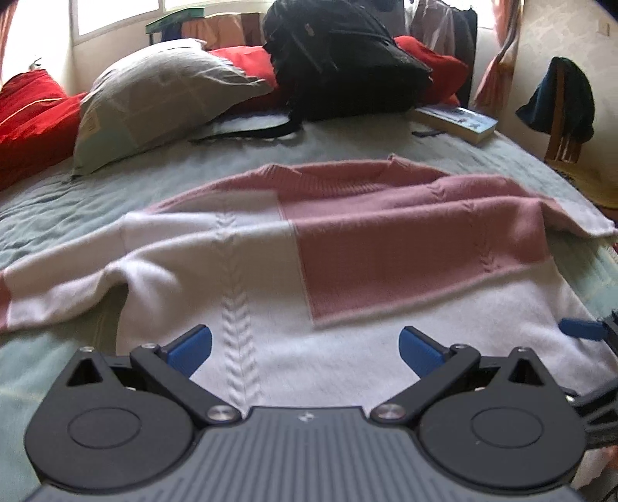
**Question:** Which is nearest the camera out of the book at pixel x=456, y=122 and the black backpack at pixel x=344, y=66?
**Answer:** the black backpack

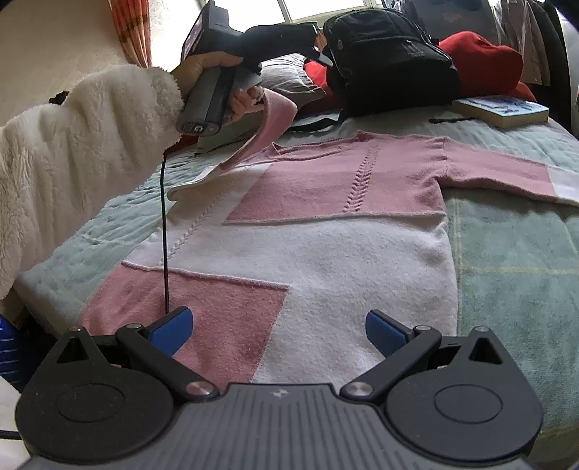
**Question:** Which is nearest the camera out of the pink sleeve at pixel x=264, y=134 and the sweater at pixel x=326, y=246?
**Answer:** the sweater

